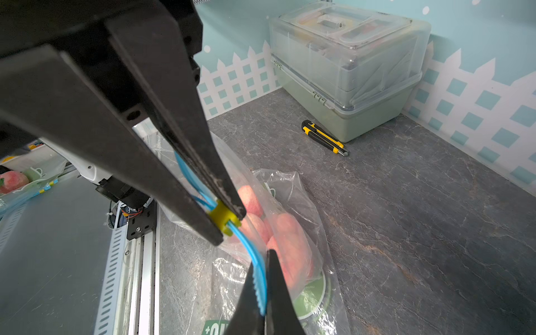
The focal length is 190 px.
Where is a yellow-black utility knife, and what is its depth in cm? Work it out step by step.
Position in the image: (313, 130)
Edge pixels: (302, 123), (347, 154)
Size in pixels = √((347 - 302)² + (154 - 123)²) = 55 px
Real size ≈ 15.6 cm
Depth = focal length · real size / size in pixels = 190 · 15.6 / 55 = 53.9 cm
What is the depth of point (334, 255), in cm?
35.2
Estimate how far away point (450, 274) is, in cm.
30.2
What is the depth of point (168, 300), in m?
0.362
